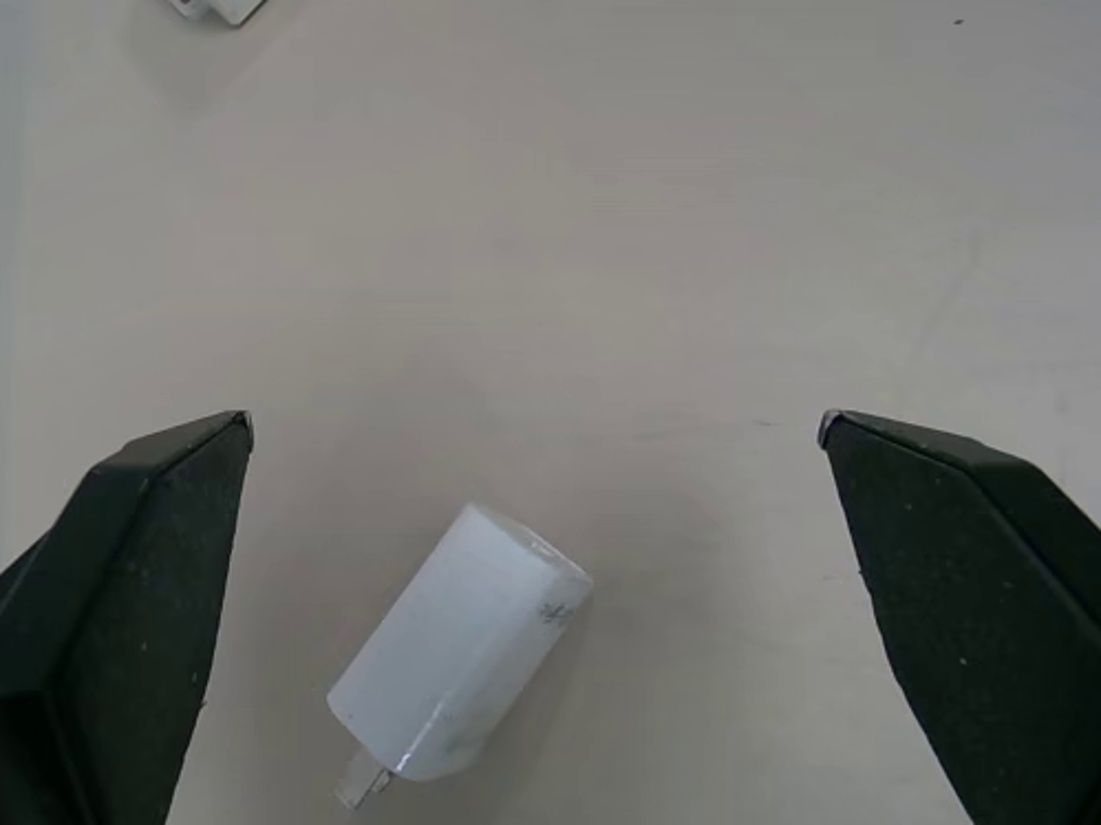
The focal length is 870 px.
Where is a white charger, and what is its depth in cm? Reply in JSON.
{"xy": [457, 671], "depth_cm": 13.7}
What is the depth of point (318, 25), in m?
0.23
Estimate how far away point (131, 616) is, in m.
0.07
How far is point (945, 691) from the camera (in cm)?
7.8
